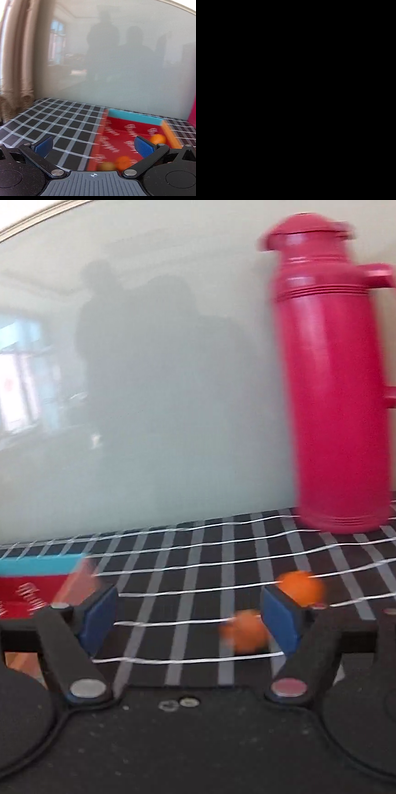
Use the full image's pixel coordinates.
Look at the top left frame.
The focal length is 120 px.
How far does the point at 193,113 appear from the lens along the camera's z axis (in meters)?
0.424

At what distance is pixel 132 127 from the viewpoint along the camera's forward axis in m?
0.324

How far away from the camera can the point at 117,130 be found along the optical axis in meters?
0.331

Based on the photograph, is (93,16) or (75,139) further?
(93,16)

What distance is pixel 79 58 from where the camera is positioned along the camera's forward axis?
1.680 feet

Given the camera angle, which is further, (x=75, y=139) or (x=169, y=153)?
(x=75, y=139)

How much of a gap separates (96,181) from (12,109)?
57.0cm

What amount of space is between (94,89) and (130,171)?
0.484m

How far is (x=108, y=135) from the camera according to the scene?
303 mm

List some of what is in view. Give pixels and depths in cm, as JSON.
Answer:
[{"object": "beige curtain", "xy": [14, 58], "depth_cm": 44.4}, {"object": "shallow red box", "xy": [117, 135], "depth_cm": 30.9}]

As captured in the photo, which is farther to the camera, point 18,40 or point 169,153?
point 18,40

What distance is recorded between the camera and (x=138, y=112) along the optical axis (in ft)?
1.600

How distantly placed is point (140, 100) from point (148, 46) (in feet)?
0.765

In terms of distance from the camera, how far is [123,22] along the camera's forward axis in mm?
443

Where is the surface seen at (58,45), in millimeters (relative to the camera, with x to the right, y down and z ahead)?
(-177, -241, 507)

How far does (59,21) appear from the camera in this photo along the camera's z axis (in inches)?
18.71

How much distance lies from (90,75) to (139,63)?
213mm

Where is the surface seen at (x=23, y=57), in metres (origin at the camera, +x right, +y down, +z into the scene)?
(-0.327, -0.186, 0.457)
